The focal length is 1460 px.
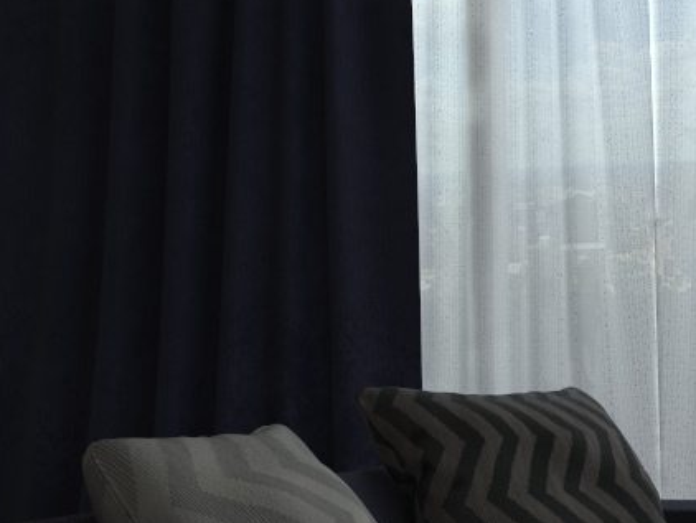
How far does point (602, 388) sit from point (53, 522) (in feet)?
6.87

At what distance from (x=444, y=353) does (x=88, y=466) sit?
2092 mm

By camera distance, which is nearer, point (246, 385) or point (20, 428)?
point (246, 385)

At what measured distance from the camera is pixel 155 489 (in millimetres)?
1648

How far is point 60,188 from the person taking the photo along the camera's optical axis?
13.4ft

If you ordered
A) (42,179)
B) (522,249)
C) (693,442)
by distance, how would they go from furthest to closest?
(42,179), (522,249), (693,442)

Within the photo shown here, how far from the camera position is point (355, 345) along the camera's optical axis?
3.70 m

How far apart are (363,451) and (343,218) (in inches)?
23.1

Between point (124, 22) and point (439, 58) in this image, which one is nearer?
point (439, 58)

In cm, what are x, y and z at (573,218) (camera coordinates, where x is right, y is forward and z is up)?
(55, 352, 10)

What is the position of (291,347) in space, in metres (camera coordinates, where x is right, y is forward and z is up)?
(-0.14, 3.78, -0.22)

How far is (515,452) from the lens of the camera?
2.57 metres

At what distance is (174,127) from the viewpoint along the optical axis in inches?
154

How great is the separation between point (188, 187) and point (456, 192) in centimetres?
71

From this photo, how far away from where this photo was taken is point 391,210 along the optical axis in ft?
12.2

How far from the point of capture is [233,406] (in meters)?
3.80

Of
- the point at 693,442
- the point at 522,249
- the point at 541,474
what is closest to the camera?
the point at 541,474

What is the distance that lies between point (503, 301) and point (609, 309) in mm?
270

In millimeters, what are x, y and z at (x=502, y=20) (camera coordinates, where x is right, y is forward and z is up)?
(396, 3711, 620)

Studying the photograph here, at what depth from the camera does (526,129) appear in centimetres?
363

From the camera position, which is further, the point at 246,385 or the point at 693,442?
the point at 246,385

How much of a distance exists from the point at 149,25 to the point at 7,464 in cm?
126

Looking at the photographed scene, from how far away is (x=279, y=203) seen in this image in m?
3.82
